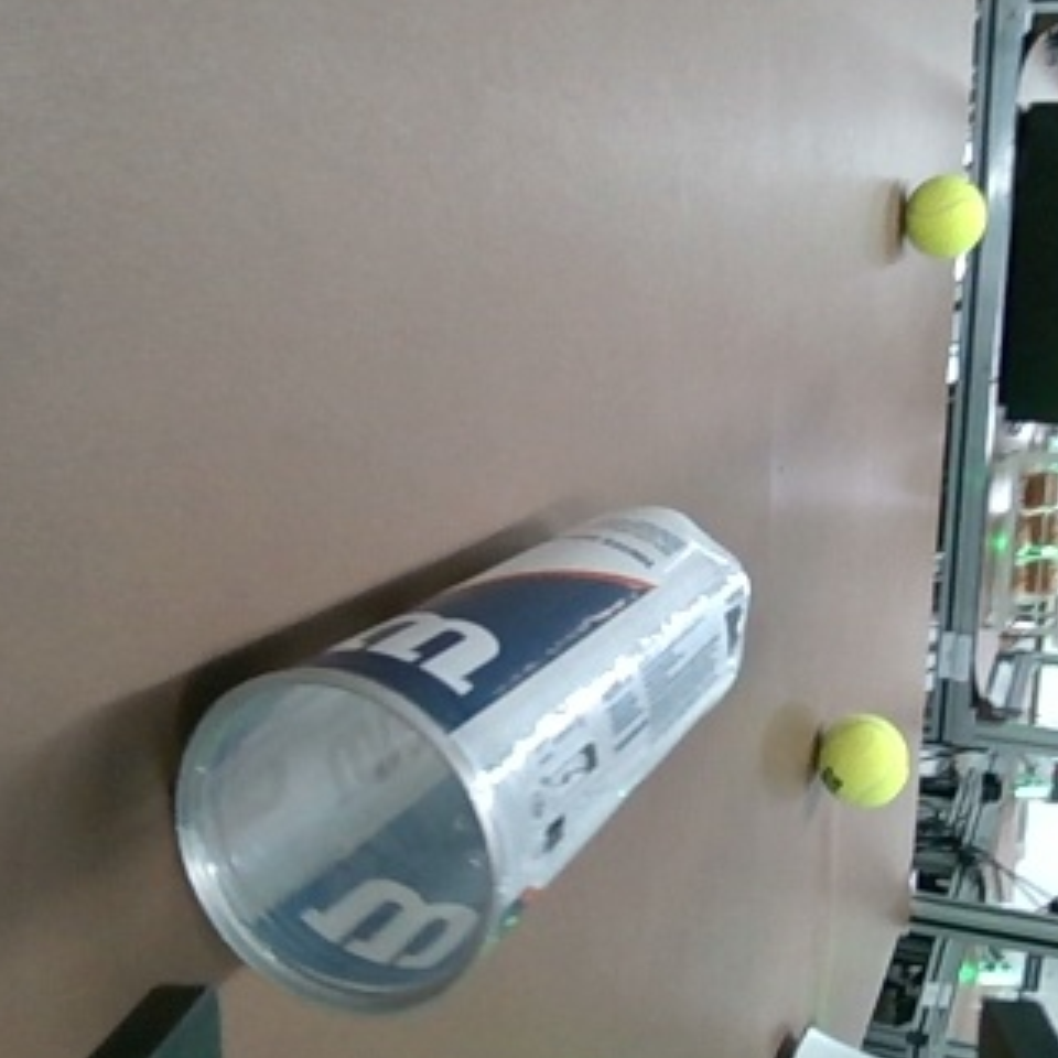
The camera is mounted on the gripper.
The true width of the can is 0.071 meters.
